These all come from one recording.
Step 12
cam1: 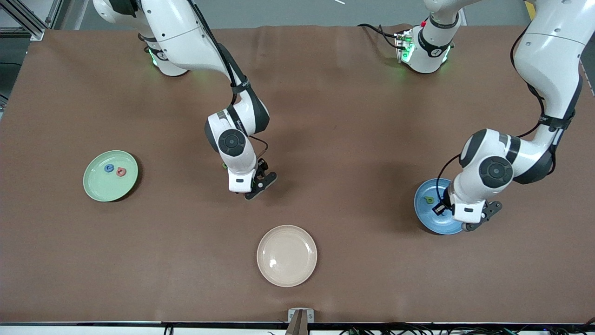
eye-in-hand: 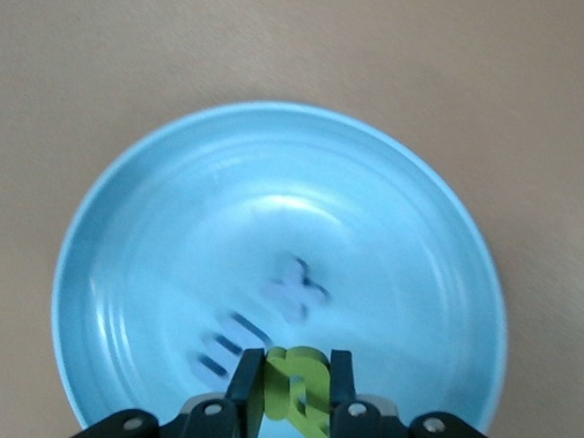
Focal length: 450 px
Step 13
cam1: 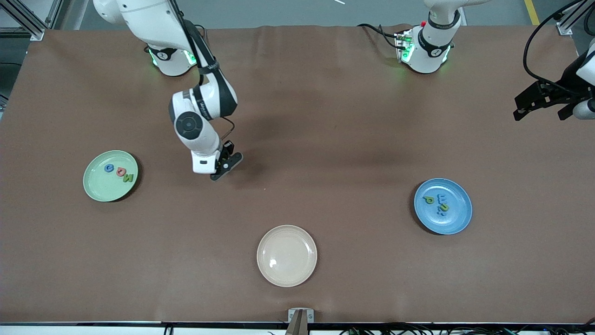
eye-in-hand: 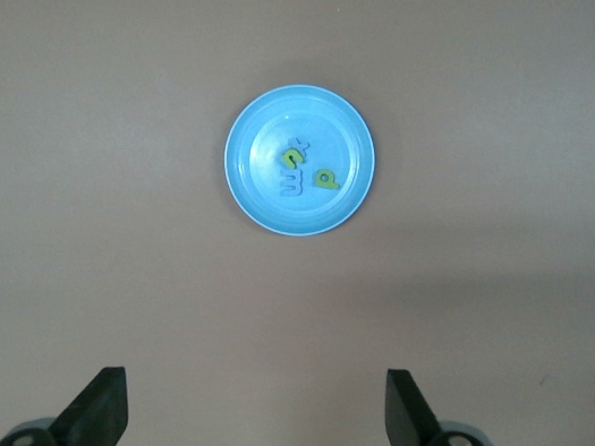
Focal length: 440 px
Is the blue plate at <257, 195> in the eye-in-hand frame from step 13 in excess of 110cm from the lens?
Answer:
no
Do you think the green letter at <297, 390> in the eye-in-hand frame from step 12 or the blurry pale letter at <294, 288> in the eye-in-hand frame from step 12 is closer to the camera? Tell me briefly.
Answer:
Going with the green letter.
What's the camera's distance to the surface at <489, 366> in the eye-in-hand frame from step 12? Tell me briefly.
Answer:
It's about 18.4cm away.
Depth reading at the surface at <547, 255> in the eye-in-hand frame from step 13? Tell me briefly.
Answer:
Somewhere near 62.4cm.
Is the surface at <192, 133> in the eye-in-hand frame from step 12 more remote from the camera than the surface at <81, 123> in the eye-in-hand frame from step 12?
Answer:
no
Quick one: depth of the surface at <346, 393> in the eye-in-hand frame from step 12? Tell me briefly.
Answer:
I'd estimate 12.9cm.
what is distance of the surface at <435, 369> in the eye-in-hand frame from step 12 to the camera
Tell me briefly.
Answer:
I'd say 19.8cm.
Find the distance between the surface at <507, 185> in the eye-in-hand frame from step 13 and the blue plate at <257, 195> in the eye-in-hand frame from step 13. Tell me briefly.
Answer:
34.6cm
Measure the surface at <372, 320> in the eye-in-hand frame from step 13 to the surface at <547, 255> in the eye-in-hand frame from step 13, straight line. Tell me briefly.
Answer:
I get 26.3cm.
